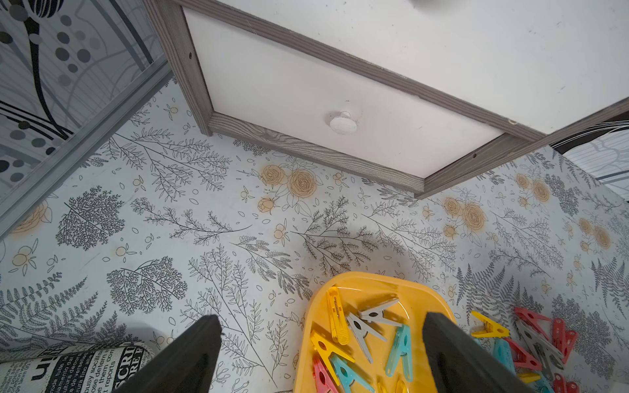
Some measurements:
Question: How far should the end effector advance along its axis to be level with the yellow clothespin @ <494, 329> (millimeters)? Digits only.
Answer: 130

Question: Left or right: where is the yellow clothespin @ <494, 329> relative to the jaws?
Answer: right

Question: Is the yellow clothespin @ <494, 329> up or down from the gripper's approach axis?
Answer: down

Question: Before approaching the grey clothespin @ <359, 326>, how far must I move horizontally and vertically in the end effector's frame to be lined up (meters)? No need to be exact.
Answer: right 0.05, then down 0.16

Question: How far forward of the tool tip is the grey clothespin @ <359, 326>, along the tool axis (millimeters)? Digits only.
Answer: 107

